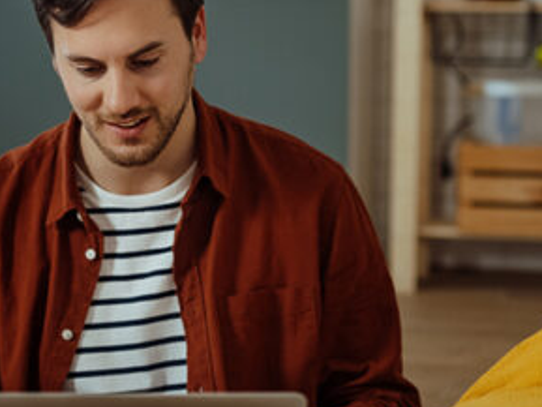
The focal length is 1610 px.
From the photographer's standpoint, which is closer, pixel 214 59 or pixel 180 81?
pixel 180 81

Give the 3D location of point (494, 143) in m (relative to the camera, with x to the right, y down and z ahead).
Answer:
(0.69, -0.19, 5.00)

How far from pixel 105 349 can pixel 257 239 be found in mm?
212

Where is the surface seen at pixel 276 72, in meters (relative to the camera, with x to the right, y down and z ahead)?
(0.02, -0.39, 4.79)

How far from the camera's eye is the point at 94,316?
180 centimetres

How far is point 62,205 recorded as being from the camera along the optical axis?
1802 millimetres

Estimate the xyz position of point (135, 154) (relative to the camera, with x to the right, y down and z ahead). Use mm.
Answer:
(-150, -54, 1787)

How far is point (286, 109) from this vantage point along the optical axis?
15.8 ft

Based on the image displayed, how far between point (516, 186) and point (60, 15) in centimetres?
326

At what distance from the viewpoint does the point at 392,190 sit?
16.2ft

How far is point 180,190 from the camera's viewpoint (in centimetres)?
185

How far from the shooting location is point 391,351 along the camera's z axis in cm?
185

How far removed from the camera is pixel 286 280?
5.96 feet

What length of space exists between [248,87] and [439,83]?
76cm

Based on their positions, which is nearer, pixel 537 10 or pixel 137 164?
pixel 137 164

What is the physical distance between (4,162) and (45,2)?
7.8 inches

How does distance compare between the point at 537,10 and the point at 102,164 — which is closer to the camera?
the point at 102,164

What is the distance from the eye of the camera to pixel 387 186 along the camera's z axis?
5413 millimetres

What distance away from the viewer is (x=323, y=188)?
1858 millimetres

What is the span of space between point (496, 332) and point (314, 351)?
243cm

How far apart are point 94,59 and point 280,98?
3049 millimetres
